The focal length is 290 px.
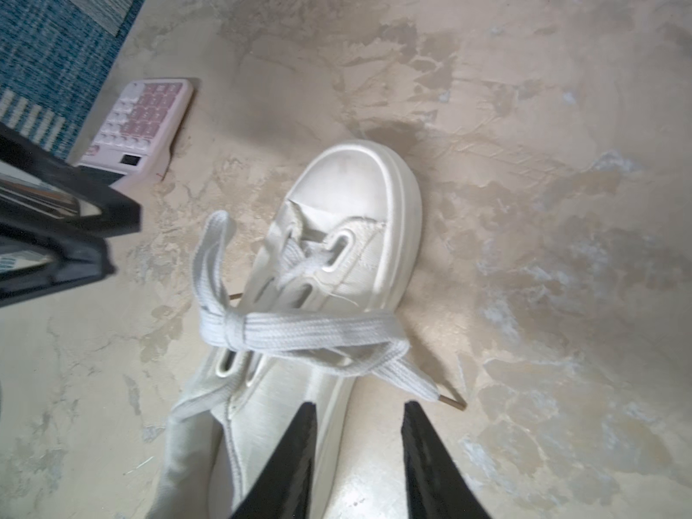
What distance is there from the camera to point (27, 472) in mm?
325

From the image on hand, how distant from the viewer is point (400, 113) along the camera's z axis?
217 mm

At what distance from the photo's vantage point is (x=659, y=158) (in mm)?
147

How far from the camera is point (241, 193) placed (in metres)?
0.271

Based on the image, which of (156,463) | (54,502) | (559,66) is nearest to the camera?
(559,66)

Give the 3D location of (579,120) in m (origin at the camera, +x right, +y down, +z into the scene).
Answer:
(0.139, -0.078, 0.166)

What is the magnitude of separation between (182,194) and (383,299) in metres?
0.250

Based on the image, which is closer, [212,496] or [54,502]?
[212,496]

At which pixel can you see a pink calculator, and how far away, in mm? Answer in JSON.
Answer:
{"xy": [138, 126], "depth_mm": 321}

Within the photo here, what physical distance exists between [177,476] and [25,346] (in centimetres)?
37.6

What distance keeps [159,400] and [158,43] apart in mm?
402

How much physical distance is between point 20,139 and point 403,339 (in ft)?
0.601

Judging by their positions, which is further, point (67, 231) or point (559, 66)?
point (559, 66)

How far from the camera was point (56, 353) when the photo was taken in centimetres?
34.5

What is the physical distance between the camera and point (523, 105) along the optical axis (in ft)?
0.594

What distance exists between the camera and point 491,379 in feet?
0.531

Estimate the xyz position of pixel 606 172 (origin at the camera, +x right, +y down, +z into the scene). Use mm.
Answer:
(146, -45, 156)

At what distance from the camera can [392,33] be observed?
23.5 cm
